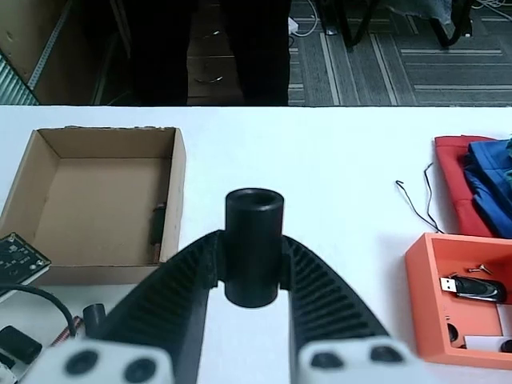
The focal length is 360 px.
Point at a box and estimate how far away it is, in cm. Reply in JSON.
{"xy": [104, 136], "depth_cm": 38.0}
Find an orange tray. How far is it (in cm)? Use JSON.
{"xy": [458, 312], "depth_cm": 32.7}
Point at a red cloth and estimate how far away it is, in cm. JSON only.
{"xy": [454, 176], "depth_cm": 39.1}
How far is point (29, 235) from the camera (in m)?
0.353
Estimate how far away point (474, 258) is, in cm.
34.3
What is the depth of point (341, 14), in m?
1.549
